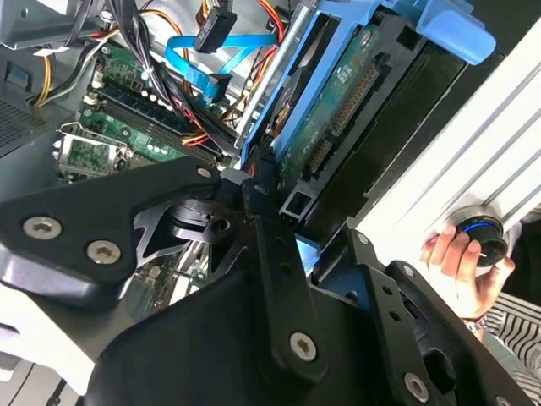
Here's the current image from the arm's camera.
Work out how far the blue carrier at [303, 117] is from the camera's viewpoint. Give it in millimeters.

Its depth is about 134 mm.

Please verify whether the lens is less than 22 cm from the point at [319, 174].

Yes

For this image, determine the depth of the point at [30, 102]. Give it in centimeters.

34.3 cm or so.

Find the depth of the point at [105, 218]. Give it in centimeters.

Close to 7.4 cm.

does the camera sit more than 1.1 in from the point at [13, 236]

Yes

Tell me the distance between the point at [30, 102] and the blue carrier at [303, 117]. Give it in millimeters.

It comes to 341 mm.

